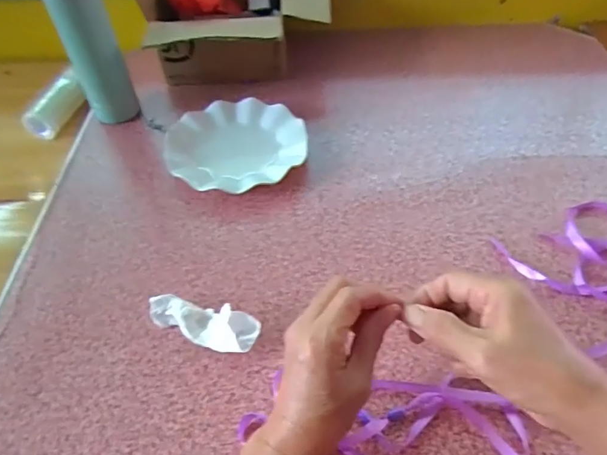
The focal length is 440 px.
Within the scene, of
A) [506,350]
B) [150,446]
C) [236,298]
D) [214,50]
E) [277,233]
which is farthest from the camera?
[214,50]

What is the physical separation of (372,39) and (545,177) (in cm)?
41.5

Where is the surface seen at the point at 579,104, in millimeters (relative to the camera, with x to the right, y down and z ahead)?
(402, -179, 654)

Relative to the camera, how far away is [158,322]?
16.89 inches

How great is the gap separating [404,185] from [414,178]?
2.0 centimetres

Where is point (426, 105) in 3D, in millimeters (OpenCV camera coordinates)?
(181, -180, 657)

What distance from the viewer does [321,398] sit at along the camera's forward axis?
0.293 meters

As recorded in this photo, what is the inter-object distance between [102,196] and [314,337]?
37.7cm

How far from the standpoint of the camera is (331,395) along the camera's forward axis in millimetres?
293

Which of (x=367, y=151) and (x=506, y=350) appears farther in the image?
(x=367, y=151)

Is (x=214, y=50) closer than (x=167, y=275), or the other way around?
(x=167, y=275)

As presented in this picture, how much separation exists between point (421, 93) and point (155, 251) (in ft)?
1.482

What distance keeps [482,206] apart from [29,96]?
703mm

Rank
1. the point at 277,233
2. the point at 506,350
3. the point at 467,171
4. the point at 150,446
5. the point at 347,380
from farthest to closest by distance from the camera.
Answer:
the point at 467,171 > the point at 277,233 > the point at 150,446 > the point at 347,380 > the point at 506,350

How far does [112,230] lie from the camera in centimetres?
51.5

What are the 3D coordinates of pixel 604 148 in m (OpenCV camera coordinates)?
(0.394, -0.104, 0.588)

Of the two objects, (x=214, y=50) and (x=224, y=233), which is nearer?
(x=224, y=233)

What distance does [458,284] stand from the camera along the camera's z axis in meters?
0.313

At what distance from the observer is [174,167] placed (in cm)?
54.7

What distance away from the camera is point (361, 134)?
61.8cm

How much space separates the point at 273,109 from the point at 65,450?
0.462 meters

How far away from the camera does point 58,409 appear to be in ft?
1.251

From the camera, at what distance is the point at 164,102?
696mm
